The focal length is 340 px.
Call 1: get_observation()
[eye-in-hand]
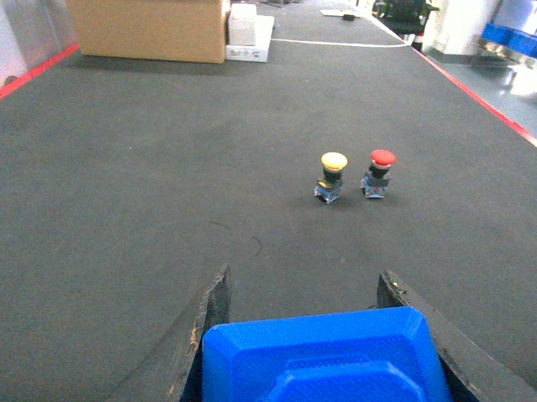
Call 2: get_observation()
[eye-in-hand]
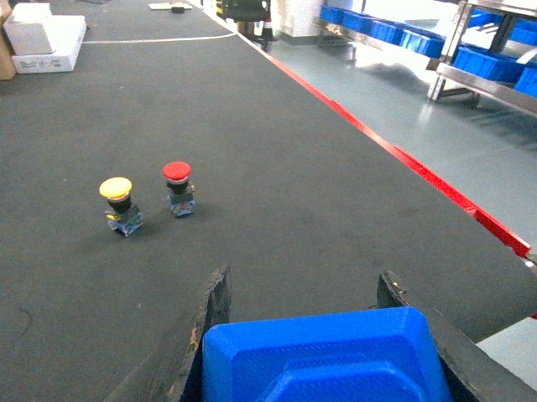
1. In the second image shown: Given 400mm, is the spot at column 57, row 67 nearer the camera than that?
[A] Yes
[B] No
[B]
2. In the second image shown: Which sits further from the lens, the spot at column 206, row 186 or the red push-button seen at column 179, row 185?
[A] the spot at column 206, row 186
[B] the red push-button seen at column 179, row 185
[A]
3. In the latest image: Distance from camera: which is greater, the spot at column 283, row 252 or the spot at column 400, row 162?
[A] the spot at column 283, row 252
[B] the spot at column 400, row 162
[B]
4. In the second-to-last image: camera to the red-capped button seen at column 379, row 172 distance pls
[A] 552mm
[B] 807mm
[A]
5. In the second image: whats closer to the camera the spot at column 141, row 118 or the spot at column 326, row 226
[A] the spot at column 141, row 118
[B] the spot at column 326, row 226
[B]
